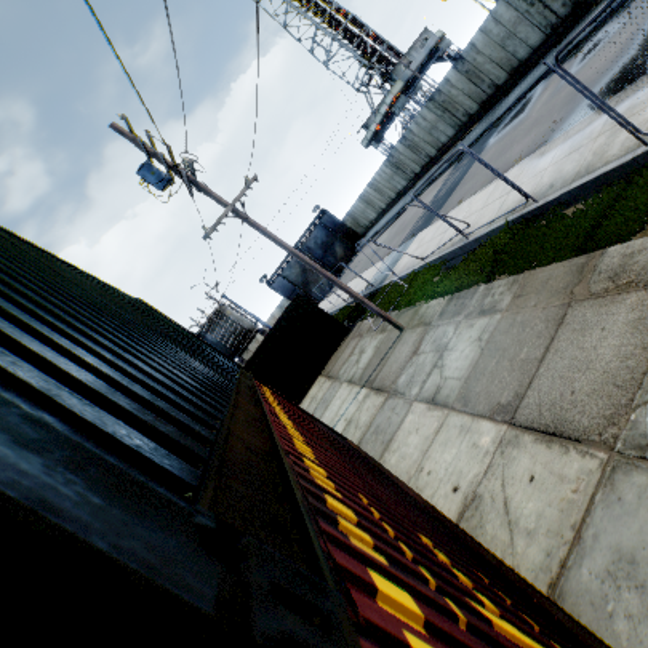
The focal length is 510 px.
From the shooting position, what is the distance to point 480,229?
13.9 metres

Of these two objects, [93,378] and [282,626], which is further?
[93,378]

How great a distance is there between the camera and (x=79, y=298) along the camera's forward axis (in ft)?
11.4

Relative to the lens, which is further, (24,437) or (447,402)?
(447,402)

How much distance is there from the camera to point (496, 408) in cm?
724

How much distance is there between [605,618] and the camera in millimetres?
3931

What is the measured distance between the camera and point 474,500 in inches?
256

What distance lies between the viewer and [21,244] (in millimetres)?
5054

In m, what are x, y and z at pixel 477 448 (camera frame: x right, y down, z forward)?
(2.15, 1.68, 7.12)

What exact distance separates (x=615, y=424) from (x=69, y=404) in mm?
5090

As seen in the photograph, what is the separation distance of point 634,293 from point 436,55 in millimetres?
53007

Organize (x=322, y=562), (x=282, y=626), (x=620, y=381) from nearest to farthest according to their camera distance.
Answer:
(x=282, y=626) → (x=322, y=562) → (x=620, y=381)

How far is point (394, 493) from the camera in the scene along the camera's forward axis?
559 centimetres

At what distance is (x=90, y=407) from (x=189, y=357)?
3.55 m

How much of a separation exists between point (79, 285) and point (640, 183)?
24.7 ft

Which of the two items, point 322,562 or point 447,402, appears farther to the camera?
point 447,402

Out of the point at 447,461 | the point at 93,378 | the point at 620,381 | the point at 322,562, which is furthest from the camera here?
the point at 447,461

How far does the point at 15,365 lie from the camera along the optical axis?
1.16 m

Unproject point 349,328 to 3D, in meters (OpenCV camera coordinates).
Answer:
(1.37, 0.12, 24.77)

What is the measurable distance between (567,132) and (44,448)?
13889 mm

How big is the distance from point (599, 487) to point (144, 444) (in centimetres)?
468

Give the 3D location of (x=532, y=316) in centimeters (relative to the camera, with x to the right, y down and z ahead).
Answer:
(334, -13, 785)

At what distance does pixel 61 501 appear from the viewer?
57cm
